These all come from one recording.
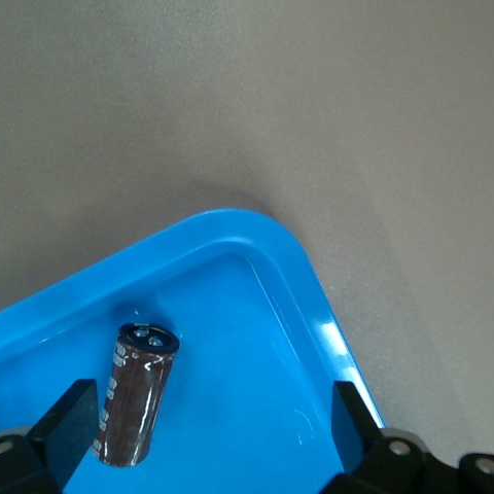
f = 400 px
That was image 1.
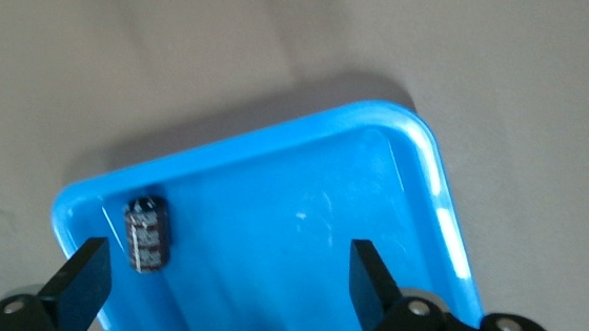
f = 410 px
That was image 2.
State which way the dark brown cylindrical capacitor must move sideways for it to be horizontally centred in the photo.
Right.
